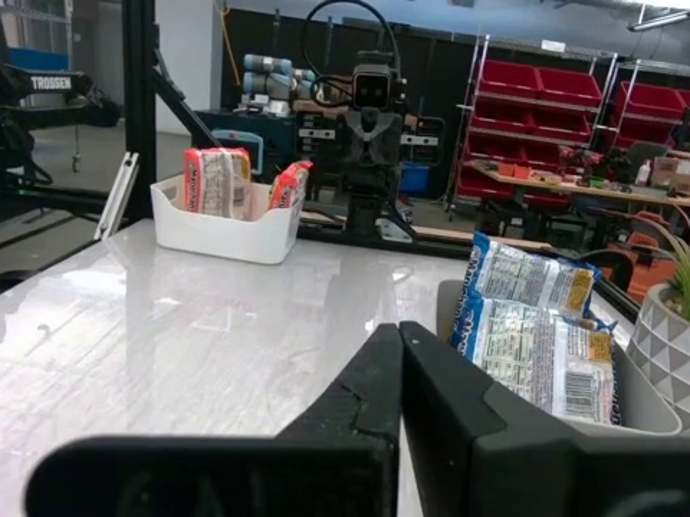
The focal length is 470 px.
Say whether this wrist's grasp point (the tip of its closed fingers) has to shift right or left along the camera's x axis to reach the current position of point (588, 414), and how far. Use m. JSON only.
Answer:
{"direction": "right", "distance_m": 0.143}

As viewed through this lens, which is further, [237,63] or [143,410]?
[237,63]

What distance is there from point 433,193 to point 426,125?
13.157ft

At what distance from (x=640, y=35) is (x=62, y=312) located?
17.451 ft

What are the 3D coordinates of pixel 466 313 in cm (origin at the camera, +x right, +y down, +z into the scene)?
(9.5, 4.3, 36.2)

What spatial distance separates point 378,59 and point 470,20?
4.344 m

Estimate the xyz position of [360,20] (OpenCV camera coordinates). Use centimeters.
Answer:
(14.3, -220.5, 431.1)

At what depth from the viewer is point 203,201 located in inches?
25.09

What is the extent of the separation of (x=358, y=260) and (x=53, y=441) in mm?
457

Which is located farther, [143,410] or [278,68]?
[278,68]

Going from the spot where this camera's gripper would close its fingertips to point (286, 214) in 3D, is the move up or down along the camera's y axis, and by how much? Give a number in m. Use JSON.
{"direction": "up", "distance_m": 0.076}

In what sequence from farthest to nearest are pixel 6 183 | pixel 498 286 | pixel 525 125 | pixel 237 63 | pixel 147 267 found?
pixel 237 63, pixel 525 125, pixel 6 183, pixel 147 267, pixel 498 286

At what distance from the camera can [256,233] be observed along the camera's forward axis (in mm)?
609

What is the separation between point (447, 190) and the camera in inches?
174.25

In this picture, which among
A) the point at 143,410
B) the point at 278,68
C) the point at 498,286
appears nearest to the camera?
the point at 143,410

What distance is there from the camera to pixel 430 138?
22.84 inches

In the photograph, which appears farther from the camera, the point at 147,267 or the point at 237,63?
the point at 237,63

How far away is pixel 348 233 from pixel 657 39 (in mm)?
4965

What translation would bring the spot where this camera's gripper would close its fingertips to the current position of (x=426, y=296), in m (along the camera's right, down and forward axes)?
(0.093, 0.030, 0.491)

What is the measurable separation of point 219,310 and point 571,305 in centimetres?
34.0

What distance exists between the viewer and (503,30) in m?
4.317

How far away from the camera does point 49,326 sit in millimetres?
419

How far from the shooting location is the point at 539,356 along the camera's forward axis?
31.6 centimetres

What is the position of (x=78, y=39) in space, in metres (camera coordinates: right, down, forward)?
(-2.267, -1.865, 3.963)

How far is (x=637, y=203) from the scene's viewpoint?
292.5 centimetres

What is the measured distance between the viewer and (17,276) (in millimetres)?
501

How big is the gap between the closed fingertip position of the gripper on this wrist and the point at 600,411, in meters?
0.248
